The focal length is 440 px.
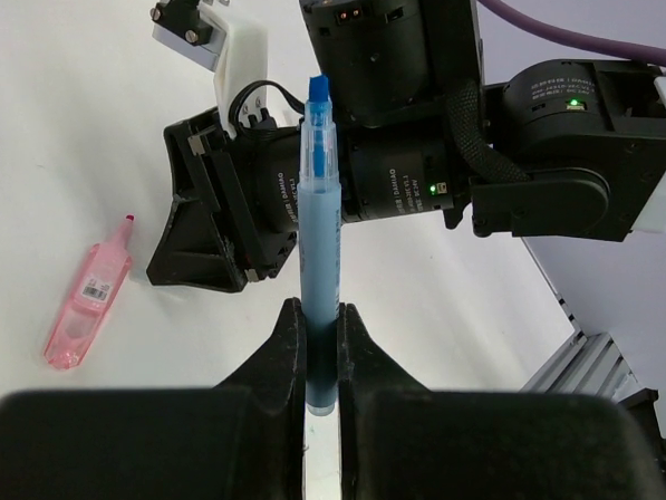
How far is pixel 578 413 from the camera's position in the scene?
0.033 meters

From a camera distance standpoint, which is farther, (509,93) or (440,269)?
(440,269)

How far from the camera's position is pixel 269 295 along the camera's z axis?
0.364m

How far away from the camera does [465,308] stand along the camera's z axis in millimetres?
517

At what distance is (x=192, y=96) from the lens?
1.354ft

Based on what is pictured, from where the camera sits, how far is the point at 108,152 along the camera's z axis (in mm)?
336

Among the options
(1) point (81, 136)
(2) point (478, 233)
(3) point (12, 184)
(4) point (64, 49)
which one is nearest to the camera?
(2) point (478, 233)

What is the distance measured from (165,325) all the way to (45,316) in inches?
2.83

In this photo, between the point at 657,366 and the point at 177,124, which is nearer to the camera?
the point at 177,124

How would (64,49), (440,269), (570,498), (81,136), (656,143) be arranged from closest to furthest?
1. (570,498)
2. (656,143)
3. (81,136)
4. (64,49)
5. (440,269)

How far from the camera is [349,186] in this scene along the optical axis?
0.726ft

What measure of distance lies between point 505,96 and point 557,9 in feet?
1.960

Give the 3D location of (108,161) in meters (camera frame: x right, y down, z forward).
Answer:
(-0.172, -0.068, 0.332)

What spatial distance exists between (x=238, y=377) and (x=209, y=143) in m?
0.160

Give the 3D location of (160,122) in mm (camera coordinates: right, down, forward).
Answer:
(-150, -110, 377)

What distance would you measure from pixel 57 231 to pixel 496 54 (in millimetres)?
727

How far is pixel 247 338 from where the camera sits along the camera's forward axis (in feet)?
1.093

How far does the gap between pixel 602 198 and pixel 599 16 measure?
626 mm

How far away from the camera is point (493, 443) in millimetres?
32

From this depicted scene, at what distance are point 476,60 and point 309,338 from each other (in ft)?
0.432

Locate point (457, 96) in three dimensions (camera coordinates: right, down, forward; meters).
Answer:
(0.053, -0.065, 0.184)

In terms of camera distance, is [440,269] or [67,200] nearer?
[67,200]

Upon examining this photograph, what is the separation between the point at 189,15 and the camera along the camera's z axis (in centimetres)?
20.8
